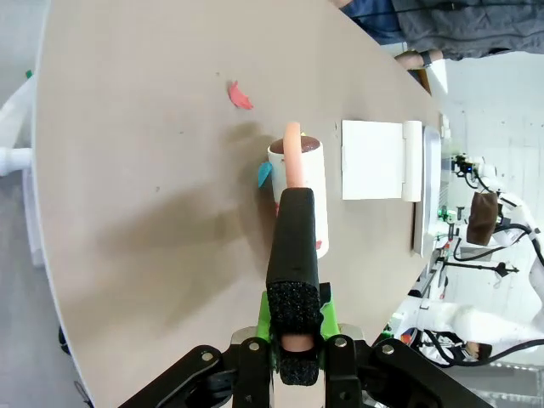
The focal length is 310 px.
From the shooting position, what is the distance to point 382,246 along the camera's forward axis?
550 mm

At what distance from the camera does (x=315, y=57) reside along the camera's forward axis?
1.048 ft

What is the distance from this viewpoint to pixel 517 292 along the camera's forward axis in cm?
275.9

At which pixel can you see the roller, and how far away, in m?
[308, 195], 0.176 m

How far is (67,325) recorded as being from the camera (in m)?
0.14

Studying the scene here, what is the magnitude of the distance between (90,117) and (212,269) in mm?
140

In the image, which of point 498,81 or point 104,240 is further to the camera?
point 498,81

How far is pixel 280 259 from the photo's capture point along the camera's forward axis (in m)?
0.12

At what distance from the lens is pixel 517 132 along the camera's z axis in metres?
2.61

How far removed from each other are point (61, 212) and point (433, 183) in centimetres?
102.7

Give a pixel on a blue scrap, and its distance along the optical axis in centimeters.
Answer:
(264,174), 26.4 centimeters

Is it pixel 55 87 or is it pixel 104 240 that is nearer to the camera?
pixel 55 87

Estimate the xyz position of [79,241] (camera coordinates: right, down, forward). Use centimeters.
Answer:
(-10.7, 1.9, 14.8)

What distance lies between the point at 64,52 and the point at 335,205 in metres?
0.33

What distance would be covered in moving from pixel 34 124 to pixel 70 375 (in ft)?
3.32

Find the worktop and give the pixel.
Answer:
(144, 212)

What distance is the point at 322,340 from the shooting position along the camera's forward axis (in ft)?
0.37

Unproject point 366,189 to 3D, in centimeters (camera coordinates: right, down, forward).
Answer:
(12.2, -2.4, 38.7)

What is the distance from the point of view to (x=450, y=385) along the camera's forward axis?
74 millimetres

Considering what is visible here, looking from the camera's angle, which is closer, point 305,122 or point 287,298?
point 287,298

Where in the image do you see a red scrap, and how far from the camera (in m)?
(240, 96), 0.234 m
